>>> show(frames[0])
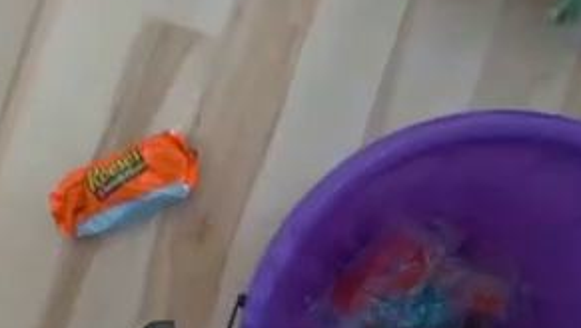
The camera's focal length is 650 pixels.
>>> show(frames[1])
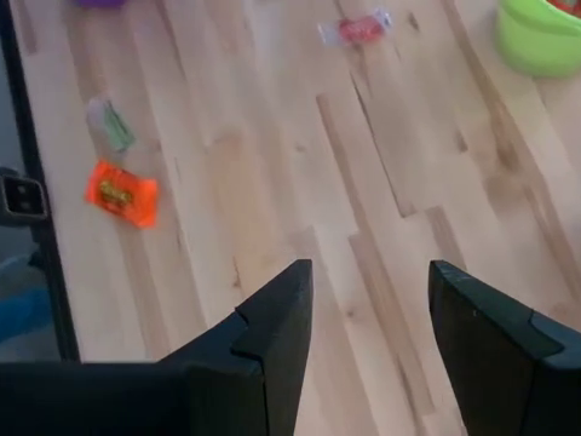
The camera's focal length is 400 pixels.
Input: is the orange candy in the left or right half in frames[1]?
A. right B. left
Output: B.
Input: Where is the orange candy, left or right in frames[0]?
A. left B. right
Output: A.
